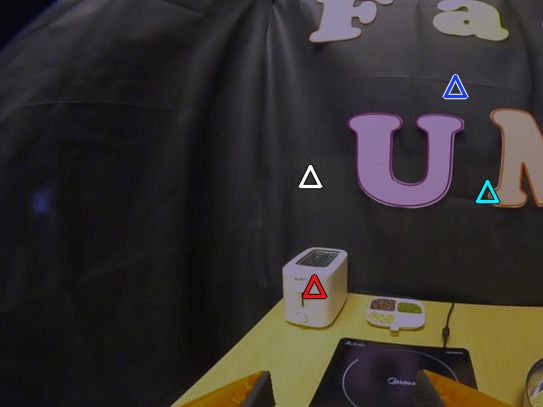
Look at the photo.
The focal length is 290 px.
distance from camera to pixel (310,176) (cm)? 86 centimeters
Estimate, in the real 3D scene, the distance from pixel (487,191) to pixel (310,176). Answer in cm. 51 centimeters
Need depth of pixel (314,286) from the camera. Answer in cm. 60 centimeters
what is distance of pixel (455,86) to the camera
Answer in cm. 61 centimeters
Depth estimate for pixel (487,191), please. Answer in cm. 59 centimeters
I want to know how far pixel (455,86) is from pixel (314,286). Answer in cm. 70 centimeters
